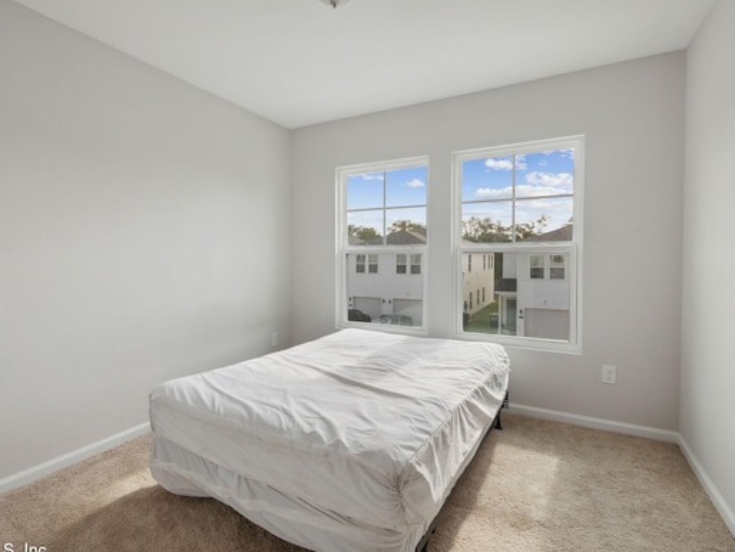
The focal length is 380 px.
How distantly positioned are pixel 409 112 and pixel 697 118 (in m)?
1.94

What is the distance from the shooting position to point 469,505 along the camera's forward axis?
191cm

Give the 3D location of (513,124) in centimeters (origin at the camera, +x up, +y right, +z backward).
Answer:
(117, 111, -299)

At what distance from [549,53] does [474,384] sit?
85.7 inches

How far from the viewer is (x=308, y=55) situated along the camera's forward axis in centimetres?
249

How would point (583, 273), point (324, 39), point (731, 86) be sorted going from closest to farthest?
point (731, 86)
point (324, 39)
point (583, 273)

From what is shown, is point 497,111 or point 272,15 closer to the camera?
point 272,15

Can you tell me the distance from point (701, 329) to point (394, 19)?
244cm

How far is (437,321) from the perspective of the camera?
3.32 m

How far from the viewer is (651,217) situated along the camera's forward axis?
2.64 meters

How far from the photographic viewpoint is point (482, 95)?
3.08 metres

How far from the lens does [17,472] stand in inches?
76.8

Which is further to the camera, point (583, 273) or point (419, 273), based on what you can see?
point (419, 273)

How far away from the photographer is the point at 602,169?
2.75 metres

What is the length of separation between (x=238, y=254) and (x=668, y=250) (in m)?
3.21

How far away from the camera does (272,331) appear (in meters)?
3.78

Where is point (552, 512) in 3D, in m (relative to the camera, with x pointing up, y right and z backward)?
(-1.12, 0.87, -1.88)

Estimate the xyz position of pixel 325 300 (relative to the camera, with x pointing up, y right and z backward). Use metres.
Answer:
(-0.24, -0.43, -3.82)

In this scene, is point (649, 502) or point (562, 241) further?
point (562, 241)

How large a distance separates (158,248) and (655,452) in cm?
353

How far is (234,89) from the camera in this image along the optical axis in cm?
298

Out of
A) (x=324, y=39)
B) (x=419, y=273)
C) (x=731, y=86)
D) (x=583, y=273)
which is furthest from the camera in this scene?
(x=419, y=273)

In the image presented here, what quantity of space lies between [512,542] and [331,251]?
8.89 feet
